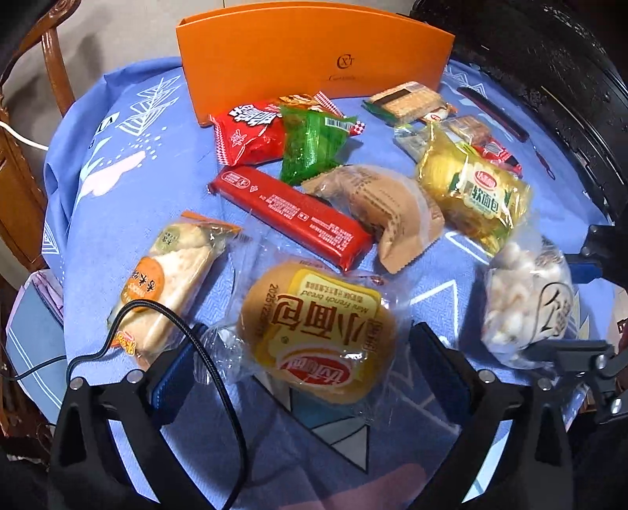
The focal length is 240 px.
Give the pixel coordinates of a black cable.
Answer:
[212, 373]

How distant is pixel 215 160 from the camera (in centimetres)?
18.2

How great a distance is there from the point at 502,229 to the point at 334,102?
0.216 m

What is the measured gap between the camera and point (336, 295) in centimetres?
9.4

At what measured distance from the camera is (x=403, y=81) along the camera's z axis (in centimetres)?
23.5

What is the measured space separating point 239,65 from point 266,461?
29.1cm

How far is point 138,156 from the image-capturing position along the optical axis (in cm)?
18.9

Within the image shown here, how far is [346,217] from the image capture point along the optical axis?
0.142 meters

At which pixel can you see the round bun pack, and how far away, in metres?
(318, 330), 0.087 metres

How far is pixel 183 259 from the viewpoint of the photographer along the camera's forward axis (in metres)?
0.118

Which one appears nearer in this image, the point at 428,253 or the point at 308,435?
the point at 308,435

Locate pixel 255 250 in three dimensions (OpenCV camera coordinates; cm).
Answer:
(-3.4, -0.5, 14.6)

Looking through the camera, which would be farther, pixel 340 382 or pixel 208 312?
pixel 208 312

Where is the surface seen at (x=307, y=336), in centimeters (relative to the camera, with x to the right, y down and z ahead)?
(-0.1, 2.9, 8.6)

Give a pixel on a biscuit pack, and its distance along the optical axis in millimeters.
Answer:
(408,102), 208 millimeters

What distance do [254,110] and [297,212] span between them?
4.55 inches

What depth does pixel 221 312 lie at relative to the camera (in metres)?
0.128

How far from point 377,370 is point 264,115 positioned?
0.191 meters

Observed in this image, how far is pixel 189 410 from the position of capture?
10.1cm
